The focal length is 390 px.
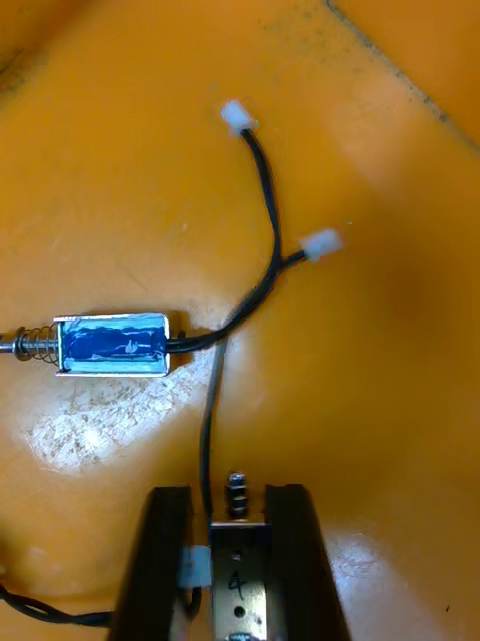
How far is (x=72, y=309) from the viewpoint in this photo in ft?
0.367

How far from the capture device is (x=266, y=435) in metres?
0.109

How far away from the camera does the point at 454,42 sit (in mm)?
91

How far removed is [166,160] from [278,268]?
0.044m

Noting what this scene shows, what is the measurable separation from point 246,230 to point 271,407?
4.9cm

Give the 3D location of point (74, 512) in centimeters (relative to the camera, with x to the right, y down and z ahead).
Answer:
(-4.5, 5.8, 11.2)

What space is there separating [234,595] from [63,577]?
52 mm

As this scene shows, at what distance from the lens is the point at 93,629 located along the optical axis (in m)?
0.112

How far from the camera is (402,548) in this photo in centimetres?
10.8

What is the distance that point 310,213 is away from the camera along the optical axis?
4.26 inches

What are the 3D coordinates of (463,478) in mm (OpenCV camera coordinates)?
(64, 46, 107)

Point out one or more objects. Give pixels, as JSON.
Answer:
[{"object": "black cable", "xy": [273, 215]}]

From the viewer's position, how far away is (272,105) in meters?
0.108

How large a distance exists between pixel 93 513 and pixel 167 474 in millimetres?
25

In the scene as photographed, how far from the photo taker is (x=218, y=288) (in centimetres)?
11.0
